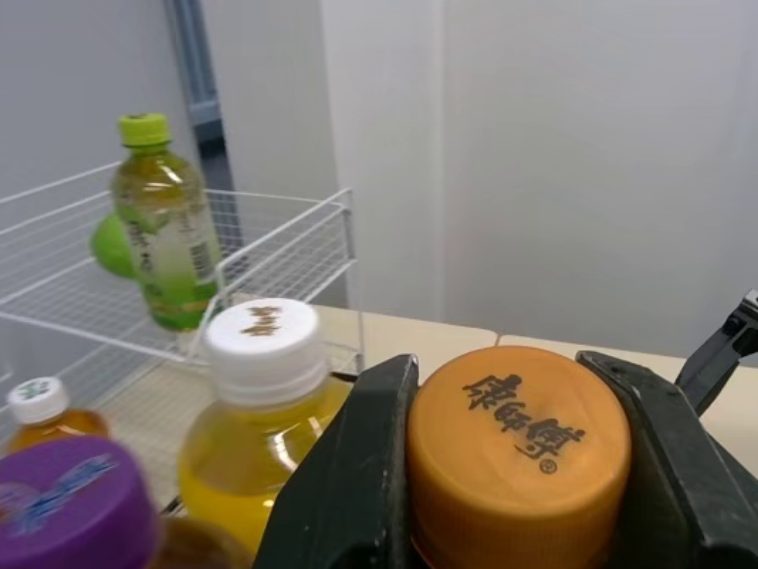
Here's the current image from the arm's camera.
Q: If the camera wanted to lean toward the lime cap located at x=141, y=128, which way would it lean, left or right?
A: left
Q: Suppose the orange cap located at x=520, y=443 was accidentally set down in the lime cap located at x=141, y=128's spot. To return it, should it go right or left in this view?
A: right
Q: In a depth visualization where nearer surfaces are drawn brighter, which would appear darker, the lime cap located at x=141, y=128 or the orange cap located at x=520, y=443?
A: the lime cap
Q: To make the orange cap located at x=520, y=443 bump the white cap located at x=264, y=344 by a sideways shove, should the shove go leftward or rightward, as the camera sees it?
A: leftward
